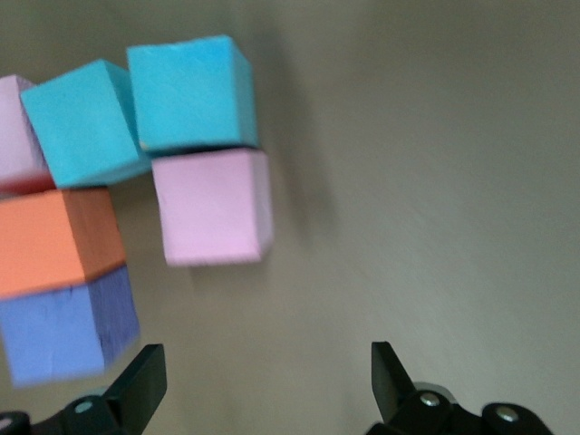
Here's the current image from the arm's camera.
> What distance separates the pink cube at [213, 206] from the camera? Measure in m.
The camera is 0.209 m from the pink cube at [213, 206].
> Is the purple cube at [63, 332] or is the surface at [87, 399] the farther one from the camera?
It's the purple cube at [63, 332].
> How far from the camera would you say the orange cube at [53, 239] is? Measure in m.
0.220 m from the camera.
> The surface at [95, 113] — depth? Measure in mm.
Close to 207 mm.
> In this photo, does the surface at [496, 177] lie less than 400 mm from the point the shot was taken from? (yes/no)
yes
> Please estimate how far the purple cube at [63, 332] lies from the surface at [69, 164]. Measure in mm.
Around 111 mm.
